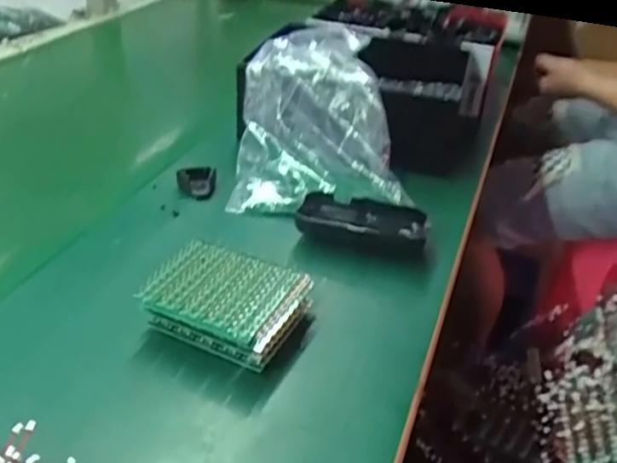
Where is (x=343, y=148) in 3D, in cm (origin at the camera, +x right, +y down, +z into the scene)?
(3.4, -8.1, 61.3)

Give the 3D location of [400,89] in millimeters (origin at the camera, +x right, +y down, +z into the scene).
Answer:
(118, -181, 807)

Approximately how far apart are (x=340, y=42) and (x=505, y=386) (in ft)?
1.59

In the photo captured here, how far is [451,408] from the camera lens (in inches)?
34.02

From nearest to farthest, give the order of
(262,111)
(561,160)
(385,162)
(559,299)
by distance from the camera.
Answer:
(385,162) → (262,111) → (561,160) → (559,299)

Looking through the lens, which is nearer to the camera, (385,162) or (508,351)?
(385,162)

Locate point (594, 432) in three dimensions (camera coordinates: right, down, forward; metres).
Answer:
(0.322, 0.227, 0.711)

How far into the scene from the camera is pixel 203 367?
1.375ft

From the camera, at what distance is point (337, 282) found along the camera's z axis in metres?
0.51

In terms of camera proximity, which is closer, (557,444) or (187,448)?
(187,448)

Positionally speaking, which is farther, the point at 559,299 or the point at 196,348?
the point at 559,299

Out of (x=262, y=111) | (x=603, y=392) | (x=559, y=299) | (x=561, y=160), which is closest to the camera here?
(x=262, y=111)

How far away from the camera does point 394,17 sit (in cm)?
103.0

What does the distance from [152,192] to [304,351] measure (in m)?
0.26

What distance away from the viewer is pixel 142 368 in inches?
17.70

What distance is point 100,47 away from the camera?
4.102ft

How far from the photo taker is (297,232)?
0.54 metres

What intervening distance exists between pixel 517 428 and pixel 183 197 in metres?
0.50

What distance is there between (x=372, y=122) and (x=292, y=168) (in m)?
0.09

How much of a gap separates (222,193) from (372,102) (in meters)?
0.17

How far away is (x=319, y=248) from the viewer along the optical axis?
54.1 centimetres

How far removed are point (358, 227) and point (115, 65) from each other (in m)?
0.89

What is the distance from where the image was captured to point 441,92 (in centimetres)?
71.4
